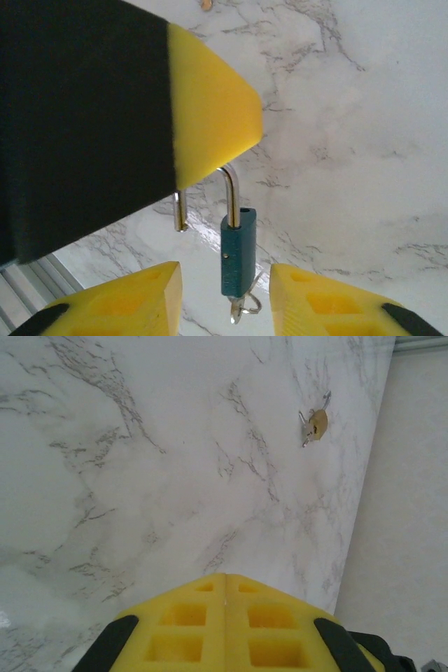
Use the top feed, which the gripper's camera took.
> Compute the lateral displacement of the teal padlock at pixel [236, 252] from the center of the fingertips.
0.3 cm to the right.
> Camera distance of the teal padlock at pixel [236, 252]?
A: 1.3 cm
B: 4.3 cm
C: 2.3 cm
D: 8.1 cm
D
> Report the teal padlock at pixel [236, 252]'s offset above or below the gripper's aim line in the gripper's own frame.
1.6 cm up.
